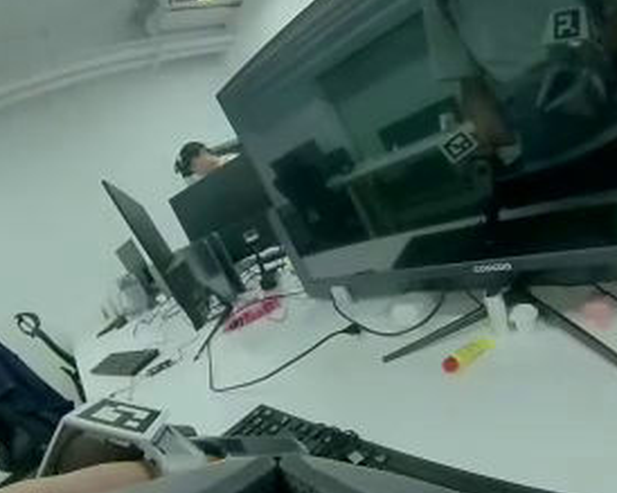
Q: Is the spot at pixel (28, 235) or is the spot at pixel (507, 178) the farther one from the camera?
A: spot at pixel (28, 235)
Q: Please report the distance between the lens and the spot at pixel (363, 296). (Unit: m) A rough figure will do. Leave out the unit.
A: 0.73
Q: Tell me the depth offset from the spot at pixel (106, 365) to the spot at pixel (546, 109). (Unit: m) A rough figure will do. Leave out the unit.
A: -0.87
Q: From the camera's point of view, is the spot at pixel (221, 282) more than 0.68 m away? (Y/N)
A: Y.
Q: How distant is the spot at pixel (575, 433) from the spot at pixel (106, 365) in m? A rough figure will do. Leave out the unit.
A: 1.41
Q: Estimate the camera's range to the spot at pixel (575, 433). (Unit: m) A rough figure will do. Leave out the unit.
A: 0.25
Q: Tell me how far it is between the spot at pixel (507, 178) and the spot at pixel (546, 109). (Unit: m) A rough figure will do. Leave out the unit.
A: 0.08
